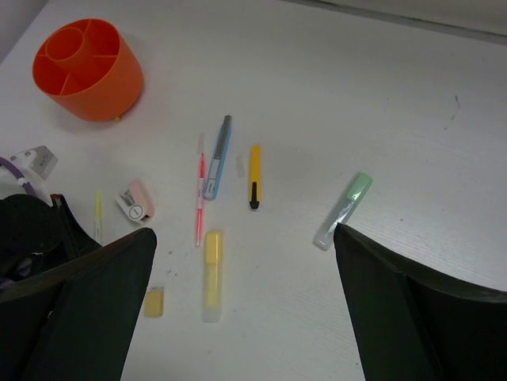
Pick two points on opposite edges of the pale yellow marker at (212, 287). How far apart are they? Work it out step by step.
Physical size ≈ 11.9 cm
Edges: (212, 321), (213, 231)
Size in the image = √((213 - 212)² + (321 - 231)²) = 90 px
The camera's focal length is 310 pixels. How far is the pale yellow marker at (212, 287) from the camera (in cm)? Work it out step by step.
Depth = focal length × physical size / size in the image = 310 × 11.9 / 90 = 41.0 cm
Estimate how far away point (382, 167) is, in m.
0.444
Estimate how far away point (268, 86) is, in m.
0.516
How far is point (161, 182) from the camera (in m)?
0.490
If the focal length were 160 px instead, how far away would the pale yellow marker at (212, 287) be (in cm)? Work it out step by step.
Depth = focal length × physical size / size in the image = 160 × 11.9 / 90 = 21.2 cm
